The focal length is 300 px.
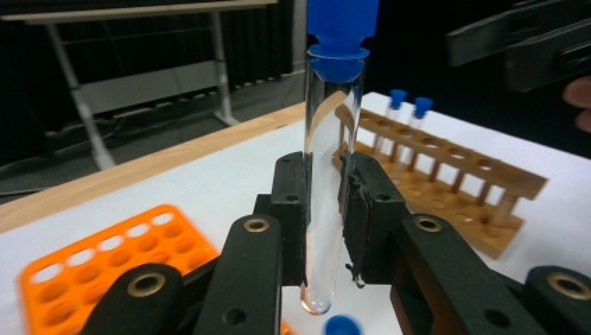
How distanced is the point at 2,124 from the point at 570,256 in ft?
6.28

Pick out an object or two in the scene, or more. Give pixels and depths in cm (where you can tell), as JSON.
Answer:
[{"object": "wooden rack", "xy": [446, 173]}, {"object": "test tube", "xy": [325, 173], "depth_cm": 7.7}]

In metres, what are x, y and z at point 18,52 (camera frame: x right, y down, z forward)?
(-1.415, -0.592, 1.538)

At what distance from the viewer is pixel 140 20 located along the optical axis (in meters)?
1.70

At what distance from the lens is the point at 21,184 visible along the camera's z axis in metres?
1.44

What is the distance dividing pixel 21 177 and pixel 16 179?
2.2 centimetres

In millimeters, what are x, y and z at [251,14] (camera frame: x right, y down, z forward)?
(-336, -1167, 2293)

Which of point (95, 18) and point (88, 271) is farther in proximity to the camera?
point (95, 18)

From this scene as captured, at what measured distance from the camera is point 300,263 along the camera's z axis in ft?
0.27

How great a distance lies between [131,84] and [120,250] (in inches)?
62.50

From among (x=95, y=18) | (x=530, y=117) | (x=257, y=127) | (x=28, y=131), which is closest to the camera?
(x=257, y=127)

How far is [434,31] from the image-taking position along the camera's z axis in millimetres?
999

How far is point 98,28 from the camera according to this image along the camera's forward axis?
1.58m

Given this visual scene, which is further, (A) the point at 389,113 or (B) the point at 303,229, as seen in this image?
(A) the point at 389,113

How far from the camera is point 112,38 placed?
1605 mm

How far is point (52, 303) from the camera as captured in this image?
0.678 feet

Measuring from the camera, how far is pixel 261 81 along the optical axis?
8.684 ft

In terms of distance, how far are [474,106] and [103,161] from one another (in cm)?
166.0
